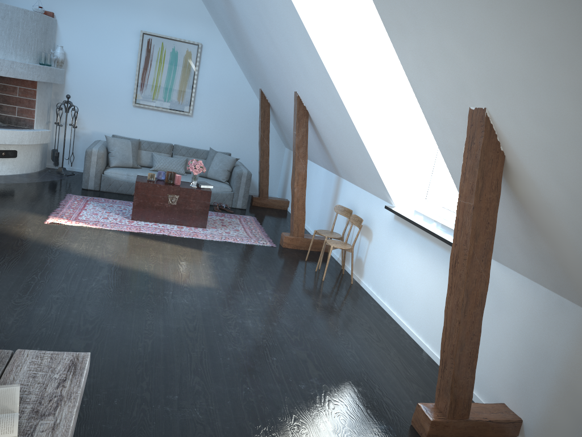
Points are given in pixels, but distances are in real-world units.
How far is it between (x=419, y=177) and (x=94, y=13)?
5.93m

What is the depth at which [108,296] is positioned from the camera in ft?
13.0

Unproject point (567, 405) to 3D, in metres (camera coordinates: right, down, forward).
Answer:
(1.49, 1.01, 2.72)

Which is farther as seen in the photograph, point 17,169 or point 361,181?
point 17,169

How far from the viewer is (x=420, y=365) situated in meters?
3.81

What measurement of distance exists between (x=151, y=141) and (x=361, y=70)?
4561 millimetres

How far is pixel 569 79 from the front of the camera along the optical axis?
1831mm

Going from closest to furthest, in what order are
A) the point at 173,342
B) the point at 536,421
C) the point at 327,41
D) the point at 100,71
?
1. the point at 536,421
2. the point at 173,342
3. the point at 327,41
4. the point at 100,71

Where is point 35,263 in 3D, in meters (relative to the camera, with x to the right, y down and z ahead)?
(-2.20, 0.38, 4.34)

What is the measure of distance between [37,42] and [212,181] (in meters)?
3.18

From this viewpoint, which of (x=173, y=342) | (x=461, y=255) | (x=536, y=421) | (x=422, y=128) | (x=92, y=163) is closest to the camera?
(x=461, y=255)

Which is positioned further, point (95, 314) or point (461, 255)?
point (95, 314)

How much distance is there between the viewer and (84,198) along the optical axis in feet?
22.1

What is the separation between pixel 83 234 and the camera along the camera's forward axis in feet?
17.4

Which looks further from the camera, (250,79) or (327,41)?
(250,79)

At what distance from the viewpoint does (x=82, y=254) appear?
4.75 meters

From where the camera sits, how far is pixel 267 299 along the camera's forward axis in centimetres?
452

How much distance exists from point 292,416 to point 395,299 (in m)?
2.04

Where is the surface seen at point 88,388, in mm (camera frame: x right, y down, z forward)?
(-1117, 941, 2786)

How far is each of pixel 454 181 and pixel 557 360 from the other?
1202mm

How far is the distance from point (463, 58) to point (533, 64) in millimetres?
456

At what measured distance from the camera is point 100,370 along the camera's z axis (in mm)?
2976

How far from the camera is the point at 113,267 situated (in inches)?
180
